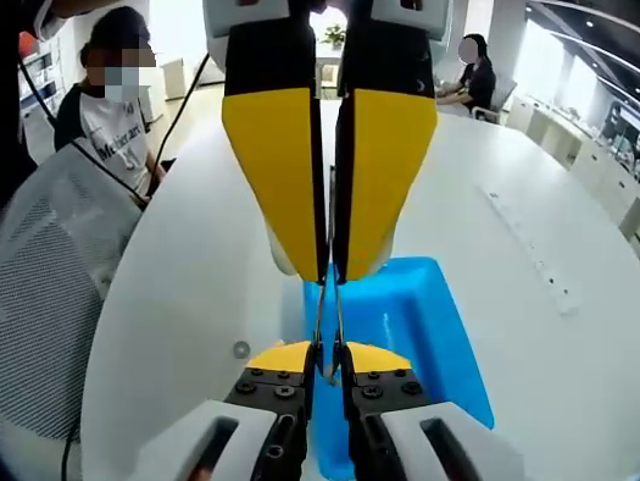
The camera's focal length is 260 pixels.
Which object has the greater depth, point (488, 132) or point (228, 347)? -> Point (488, 132)
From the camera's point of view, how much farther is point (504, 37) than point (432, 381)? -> 198.0 cm
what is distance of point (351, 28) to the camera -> 4.8 cm
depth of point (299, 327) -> 22.8 cm
